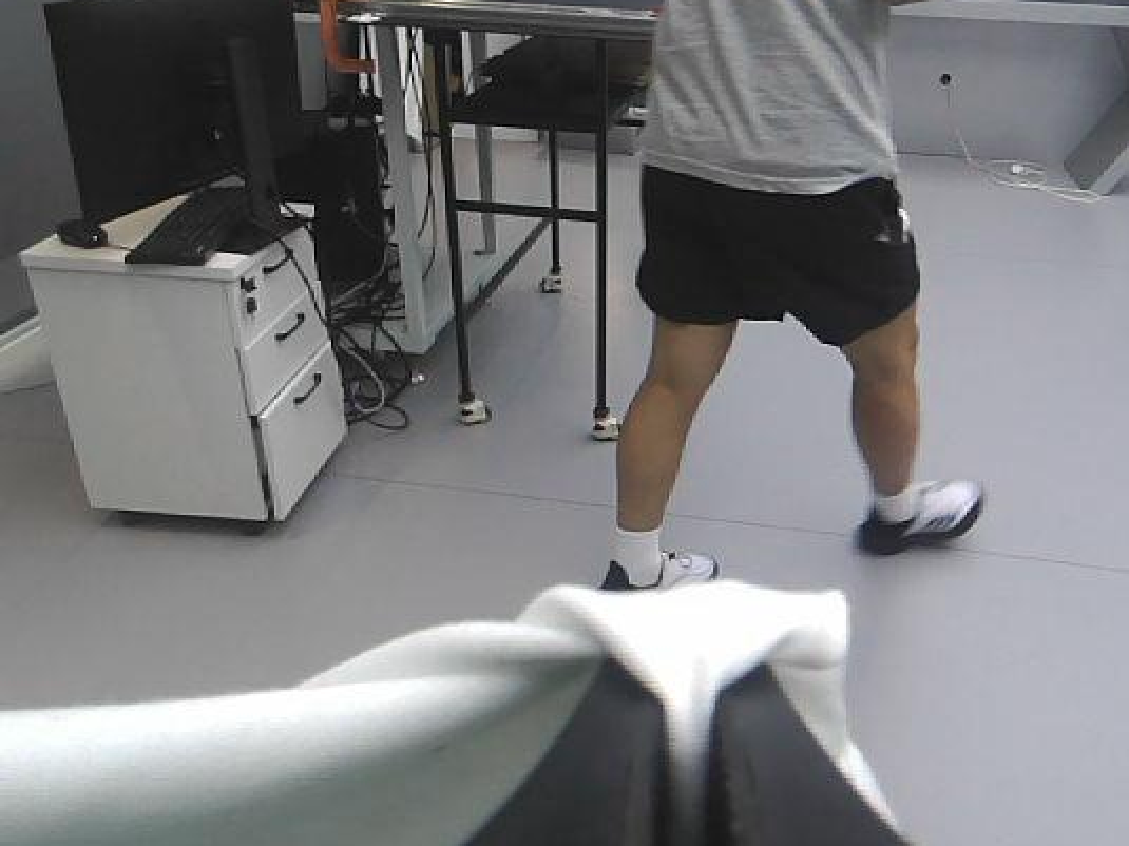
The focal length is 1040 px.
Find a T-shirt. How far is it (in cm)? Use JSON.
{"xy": [771, 98], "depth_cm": 142.0}
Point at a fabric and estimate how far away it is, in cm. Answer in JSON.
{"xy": [733, 256], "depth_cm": 155.2}
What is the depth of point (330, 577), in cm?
206.6
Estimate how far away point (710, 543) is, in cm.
215.4
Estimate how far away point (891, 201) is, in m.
1.493
